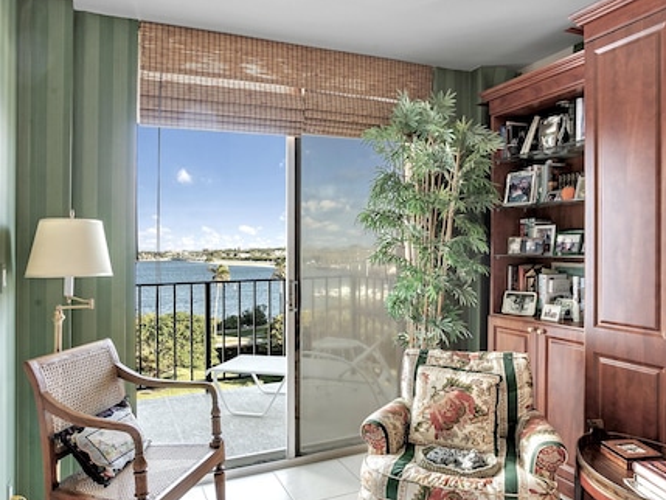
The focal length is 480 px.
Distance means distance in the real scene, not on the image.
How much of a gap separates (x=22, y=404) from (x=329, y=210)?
2058 millimetres

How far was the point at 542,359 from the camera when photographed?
9.37 ft

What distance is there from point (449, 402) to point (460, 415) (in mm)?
69

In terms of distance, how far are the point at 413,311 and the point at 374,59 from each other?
5.71 ft

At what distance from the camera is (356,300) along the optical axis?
3.37m

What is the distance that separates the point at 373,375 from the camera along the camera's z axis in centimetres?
343

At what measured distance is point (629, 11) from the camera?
2148 mm

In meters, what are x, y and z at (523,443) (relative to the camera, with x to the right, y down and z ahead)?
(0.80, 0.81, 2.04)

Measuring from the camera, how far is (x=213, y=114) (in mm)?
2869

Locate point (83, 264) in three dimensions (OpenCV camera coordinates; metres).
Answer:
(-1.06, 0.06, 2.02)

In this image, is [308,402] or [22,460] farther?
[308,402]

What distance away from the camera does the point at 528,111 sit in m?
3.17

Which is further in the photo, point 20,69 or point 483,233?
point 483,233

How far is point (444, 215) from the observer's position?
299cm

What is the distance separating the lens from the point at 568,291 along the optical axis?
292 cm

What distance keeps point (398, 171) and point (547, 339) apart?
1.35 m

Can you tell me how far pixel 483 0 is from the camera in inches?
99.5

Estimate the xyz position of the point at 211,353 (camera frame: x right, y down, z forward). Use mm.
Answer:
(-1086, 924, 4287)

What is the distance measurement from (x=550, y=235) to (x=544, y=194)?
254 mm

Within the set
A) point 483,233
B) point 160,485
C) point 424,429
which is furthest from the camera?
point 483,233

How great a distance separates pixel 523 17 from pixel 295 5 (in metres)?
1.29

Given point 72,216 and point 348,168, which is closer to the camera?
point 72,216

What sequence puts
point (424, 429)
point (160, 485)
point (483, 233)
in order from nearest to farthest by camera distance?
point (160, 485) → point (424, 429) → point (483, 233)
